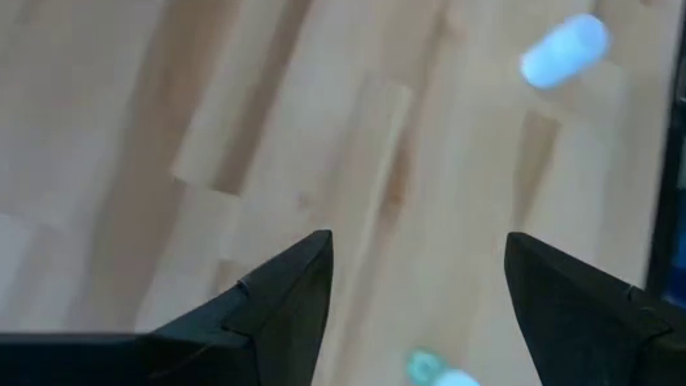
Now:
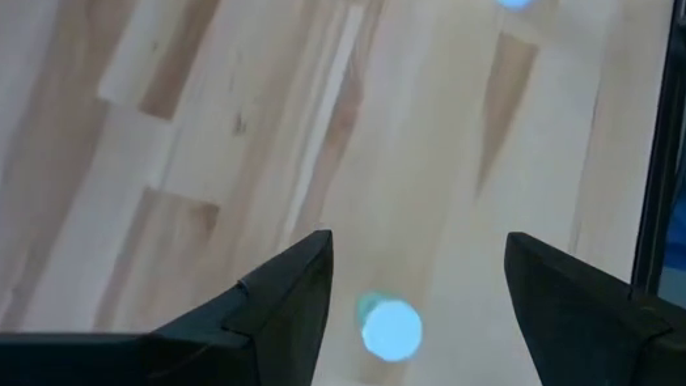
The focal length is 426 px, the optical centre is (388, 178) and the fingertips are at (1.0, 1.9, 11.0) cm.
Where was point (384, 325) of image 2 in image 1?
out of view
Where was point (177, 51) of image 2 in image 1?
[244, 132]
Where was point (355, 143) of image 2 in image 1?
[406, 215]
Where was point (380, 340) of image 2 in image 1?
out of view
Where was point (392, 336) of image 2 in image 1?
out of view
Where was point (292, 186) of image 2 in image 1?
[350, 255]
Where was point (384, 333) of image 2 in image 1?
out of view
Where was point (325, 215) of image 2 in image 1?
[377, 282]
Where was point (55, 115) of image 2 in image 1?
[135, 195]
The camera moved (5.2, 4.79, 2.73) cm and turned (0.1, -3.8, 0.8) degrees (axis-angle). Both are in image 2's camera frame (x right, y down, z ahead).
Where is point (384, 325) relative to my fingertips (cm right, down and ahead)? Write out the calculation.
Same point in image 1: out of view, so can't triangulate
Depth ≈ 19.2 cm
Right of the camera = (x − centre x) × depth / focal length = (384 − 388) × 19.2 / 426 = -0.2 cm
Down from the camera = (y − centre y) × depth / focal length = (325 − 178) × 19.2 / 426 = 6.6 cm
From the fingertips = (right, down, depth) − fingertips = (-0.2, 6.6, 19.2) − (1.0, 1.9, 11.0) = (-1.2, 4.7, 8.2) cm
Between the fingers? no
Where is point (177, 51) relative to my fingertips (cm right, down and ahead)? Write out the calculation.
Same point in image 1: (244, 132)
Lens distortion: small
Corrected for the turn = (244, 132) rotated by (-0.1, 3.8, -0.8) degrees = (274, 135)
Disparity in x = 274 − 177 = 97 px
Pixels from centre = 274 − 388 = -114 px
Depth = (focal length × move right − pixels from centre × move ahead) / disparity = (426 × 5.2 − (-114) × 2.73) / 97 = (2215.2 − (-311.22)) / 97 = 2526.42 / 97 = 26.0 cm
Right of the camera ≈ -13.0 cm
Down from the camera ≈ -7.9 cm
From the fingertips = (right, down, depth) − fingertips = (-13.0, -7.9, 26.0) − (1.0, 1.9, 11.0) = (-14.0, -9.8, 15.0) cm
Between the fingers? no
